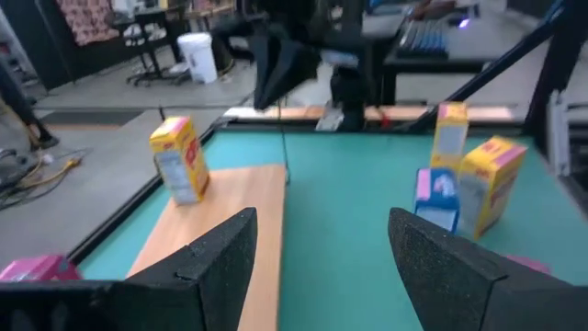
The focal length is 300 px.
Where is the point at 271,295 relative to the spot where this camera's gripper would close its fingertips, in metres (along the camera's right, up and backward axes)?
(-0.038, -0.120, -0.216)

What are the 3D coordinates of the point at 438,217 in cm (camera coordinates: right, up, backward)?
(14.8, -5.1, -31.0)

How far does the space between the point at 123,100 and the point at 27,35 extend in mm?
1741

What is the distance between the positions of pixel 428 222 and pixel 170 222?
16.86 inches

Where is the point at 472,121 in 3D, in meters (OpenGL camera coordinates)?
(0.391, 0.104, -0.658)

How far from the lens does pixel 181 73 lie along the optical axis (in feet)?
14.44

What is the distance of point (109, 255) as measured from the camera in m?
0.46

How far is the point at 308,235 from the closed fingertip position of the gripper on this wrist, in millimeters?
348

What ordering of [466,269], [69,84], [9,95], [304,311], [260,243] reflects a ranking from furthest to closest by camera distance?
[69,84], [9,95], [260,243], [304,311], [466,269]

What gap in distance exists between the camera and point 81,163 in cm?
267.3

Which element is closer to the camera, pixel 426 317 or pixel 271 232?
pixel 426 317

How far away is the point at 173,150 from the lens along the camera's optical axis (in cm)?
42.5

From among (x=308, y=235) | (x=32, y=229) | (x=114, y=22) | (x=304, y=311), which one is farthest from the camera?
(x=114, y=22)

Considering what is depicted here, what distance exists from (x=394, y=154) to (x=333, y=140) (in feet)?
0.47

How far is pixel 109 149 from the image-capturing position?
2.84 metres

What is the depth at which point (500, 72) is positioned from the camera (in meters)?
0.54

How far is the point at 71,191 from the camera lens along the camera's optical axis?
2297 mm

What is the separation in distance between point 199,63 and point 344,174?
13.485ft

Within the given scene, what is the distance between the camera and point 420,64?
3.201 feet

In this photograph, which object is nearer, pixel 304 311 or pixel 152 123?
pixel 304 311

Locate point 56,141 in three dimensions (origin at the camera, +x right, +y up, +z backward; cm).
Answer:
(-254.4, 29.1, -311.4)

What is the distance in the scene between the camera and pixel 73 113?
3.81 metres

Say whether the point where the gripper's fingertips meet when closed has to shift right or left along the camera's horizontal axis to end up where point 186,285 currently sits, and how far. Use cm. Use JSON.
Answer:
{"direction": "left", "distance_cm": 3.1}

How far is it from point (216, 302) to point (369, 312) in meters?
0.32

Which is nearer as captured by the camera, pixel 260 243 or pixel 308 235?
pixel 260 243

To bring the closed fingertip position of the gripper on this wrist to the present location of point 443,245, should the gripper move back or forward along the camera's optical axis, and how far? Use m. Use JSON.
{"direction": "back", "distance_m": 0.035}

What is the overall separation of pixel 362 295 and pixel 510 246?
21.2 cm
